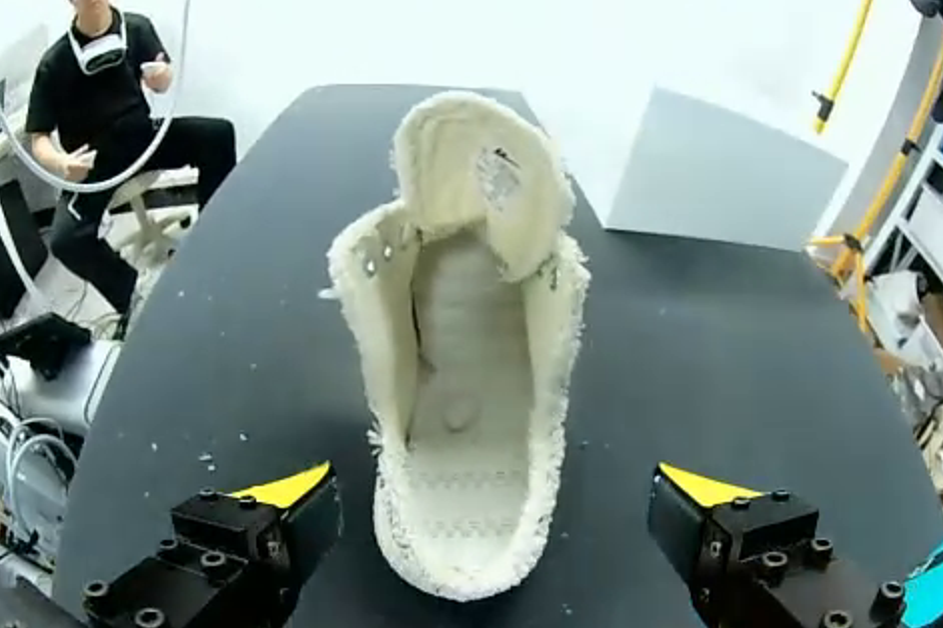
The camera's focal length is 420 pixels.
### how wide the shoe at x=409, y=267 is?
84 millimeters

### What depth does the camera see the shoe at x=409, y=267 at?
213 millimeters

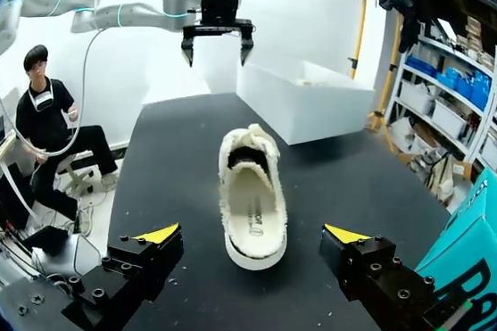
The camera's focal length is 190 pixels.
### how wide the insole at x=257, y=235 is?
54 millimeters

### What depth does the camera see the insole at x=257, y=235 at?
198 millimeters

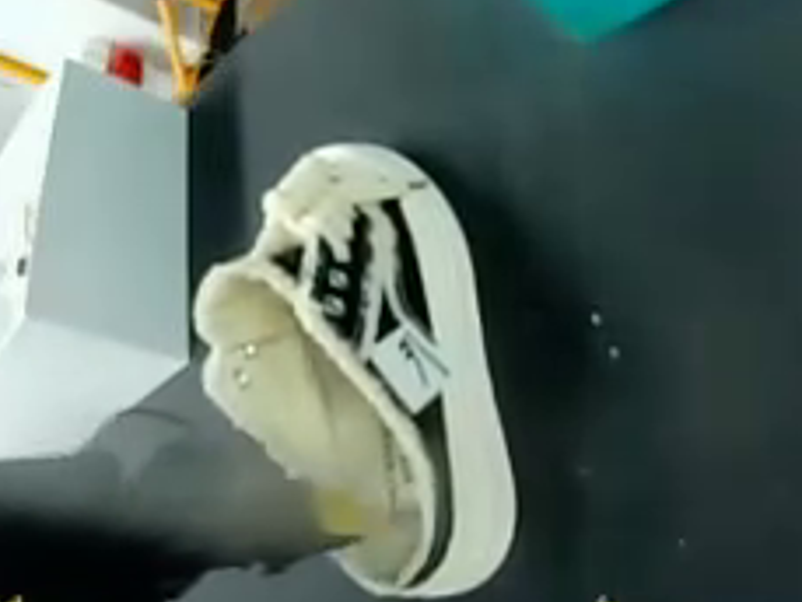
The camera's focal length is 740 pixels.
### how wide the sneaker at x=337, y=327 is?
127 millimeters

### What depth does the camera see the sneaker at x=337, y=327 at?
306 millimeters

